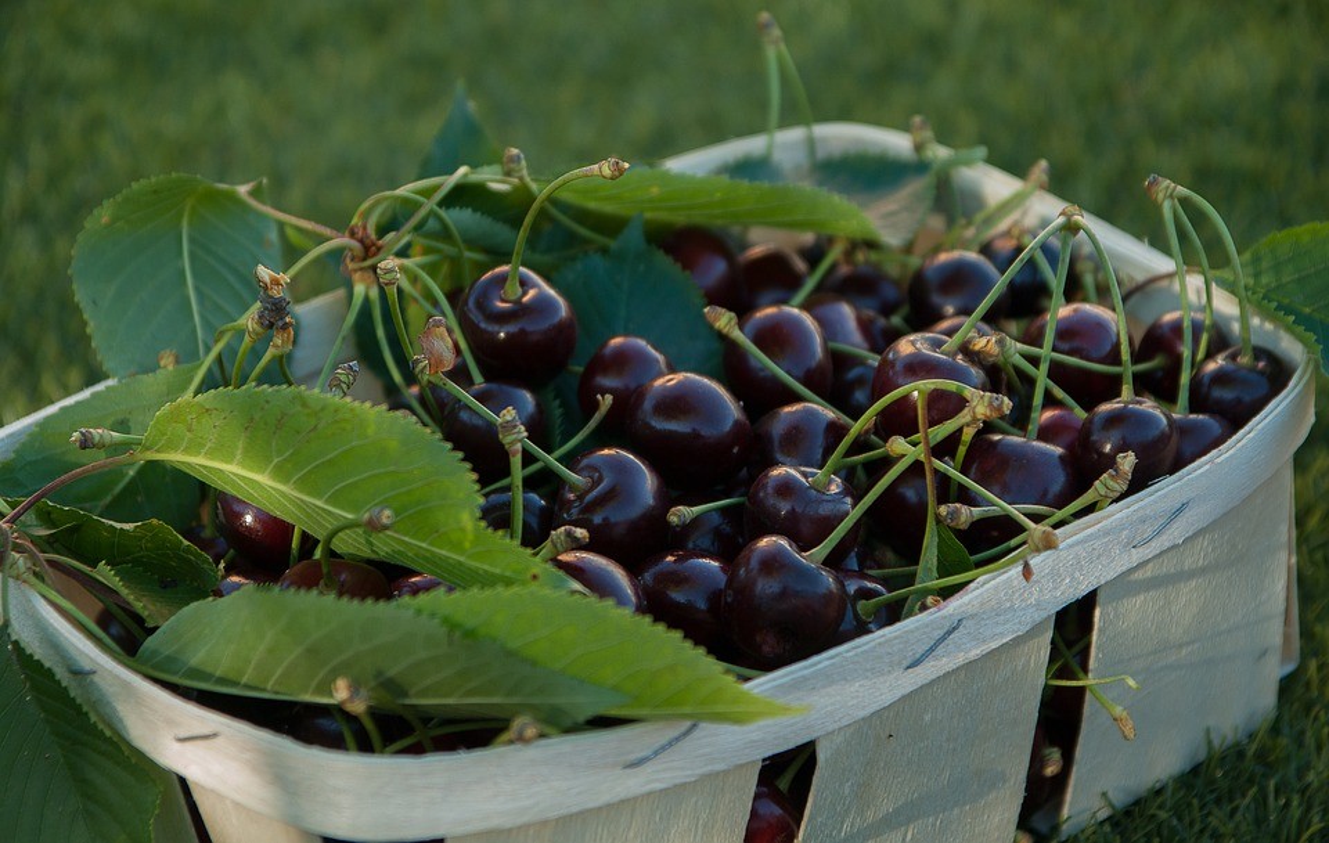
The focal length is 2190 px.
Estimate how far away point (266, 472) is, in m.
0.421
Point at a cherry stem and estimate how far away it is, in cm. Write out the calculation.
Pixel: (493, 420)
Endpoints: (417, 368), (586, 487)
Apparent size = sqrt((586 - 417)^2 + (487 - 368)^2) = 207 px
True size ≈ 4.3 cm
Distance = focal length * true size / apparent size = 2190 * 4.3 / 207 = 45.5 cm
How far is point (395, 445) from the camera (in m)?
0.409
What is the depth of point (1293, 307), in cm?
51.4
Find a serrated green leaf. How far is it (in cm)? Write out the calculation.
Pixel: (364, 656)
Endpoints: (157, 631), (622, 698)
Apparent size = sqrt((622 - 157)^2 + (698 - 631)^2) = 470 px
True size ≈ 8.4 cm
Distance = focal length * true size / apparent size = 2190 * 8.4 / 470 = 39.1 cm
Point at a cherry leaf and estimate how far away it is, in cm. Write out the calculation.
Pixel: (344, 478)
Endpoints: (165, 407), (564, 577)
Apparent size = sqrt((564 - 165)^2 + (577 - 407)^2) = 434 px
True size ≈ 8.2 cm
Distance = focal length * true size / apparent size = 2190 * 8.2 / 434 = 41.4 cm
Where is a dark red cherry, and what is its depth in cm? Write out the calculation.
Pixel: (781, 602)
Endpoints: (748, 544), (809, 655)
Apparent size = sqrt((809 - 748)^2 + (655 - 544)^2) = 127 px
True size ≈ 2.5 cm
Distance = focal length * true size / apparent size = 2190 * 2.5 / 127 = 43.1 cm
